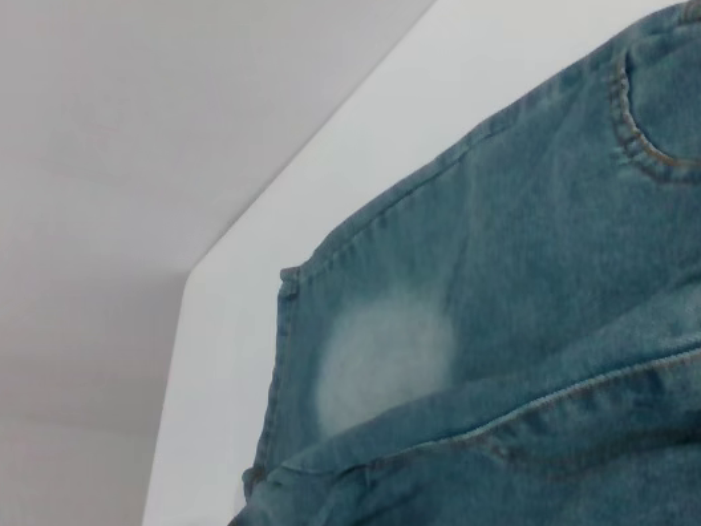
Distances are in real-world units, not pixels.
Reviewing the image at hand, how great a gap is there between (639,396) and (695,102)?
11.2 centimetres

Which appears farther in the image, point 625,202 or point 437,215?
point 437,215

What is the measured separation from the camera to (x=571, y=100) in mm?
365

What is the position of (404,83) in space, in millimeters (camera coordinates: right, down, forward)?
(38, -128, 575)

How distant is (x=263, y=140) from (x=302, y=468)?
0.36 metres

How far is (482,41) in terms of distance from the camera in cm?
48.7

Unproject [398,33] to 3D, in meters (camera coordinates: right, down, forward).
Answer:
(0.036, -0.169, 0.597)

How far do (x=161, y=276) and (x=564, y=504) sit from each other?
2.521 ft

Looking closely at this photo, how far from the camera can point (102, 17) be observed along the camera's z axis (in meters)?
0.59

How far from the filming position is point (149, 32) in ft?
1.98

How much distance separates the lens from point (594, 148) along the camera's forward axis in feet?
1.12

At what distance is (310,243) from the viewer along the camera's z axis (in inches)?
25.89

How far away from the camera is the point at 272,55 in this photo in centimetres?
62.6

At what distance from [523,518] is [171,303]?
2.648 feet

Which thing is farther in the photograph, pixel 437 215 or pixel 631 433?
pixel 437 215

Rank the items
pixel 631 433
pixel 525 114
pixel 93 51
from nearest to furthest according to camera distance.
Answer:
pixel 631 433
pixel 525 114
pixel 93 51

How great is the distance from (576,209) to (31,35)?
448 mm

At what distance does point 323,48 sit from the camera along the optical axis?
2.021 ft

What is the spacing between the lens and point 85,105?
689 mm

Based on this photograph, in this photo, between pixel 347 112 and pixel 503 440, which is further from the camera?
pixel 347 112

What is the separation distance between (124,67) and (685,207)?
482mm

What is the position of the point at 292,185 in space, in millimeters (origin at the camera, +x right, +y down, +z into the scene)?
(-53, -71, 737)

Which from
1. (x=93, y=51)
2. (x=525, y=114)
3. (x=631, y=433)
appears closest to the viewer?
(x=631, y=433)
